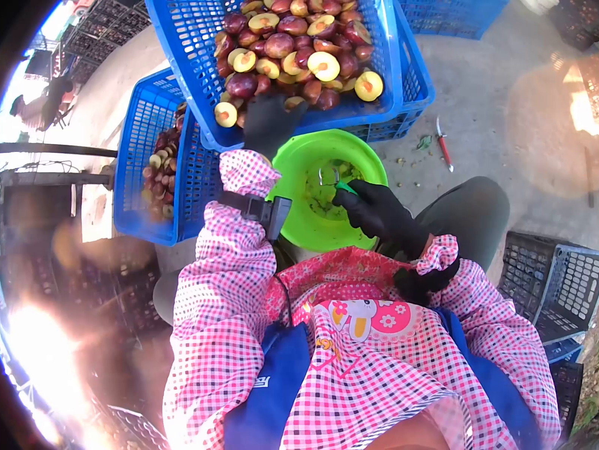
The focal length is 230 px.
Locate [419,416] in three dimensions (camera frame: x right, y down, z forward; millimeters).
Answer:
(74, 126, 95)

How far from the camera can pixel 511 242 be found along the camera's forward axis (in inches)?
21.14

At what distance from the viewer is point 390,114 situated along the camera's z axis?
339mm

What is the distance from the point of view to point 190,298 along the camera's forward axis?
274mm

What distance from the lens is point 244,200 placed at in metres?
0.324

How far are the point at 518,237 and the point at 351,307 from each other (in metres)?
0.667

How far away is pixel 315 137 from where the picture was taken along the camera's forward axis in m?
0.488

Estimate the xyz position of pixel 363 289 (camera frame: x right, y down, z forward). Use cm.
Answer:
(10.7, 11.1, 37.0)

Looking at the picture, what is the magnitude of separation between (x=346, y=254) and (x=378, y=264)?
7.8 cm

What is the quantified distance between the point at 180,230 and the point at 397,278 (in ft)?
1.767

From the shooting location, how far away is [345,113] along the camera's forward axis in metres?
0.377

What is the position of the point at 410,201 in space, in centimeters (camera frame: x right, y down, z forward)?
(34.5, -7.5, 65.9)

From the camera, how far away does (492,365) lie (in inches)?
5.52

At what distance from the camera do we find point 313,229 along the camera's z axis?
0.628m

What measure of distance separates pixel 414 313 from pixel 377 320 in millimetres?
51

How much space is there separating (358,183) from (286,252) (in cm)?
48.8

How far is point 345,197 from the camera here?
317mm

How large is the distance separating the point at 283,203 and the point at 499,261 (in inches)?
32.35
